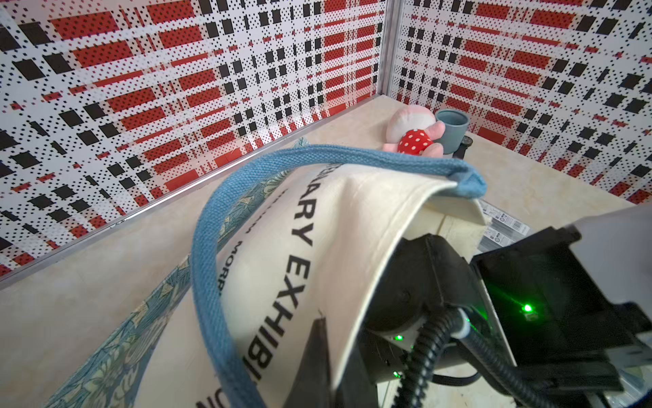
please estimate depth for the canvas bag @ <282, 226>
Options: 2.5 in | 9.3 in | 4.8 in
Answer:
4.8 in
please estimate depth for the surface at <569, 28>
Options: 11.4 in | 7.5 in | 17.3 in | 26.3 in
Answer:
17.3 in
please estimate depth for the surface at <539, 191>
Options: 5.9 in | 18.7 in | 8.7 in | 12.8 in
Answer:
18.7 in
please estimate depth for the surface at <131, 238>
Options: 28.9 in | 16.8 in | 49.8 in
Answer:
16.8 in
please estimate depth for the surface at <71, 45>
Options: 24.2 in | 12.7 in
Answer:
12.7 in
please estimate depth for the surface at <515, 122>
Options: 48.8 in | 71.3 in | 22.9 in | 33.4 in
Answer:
22.9 in
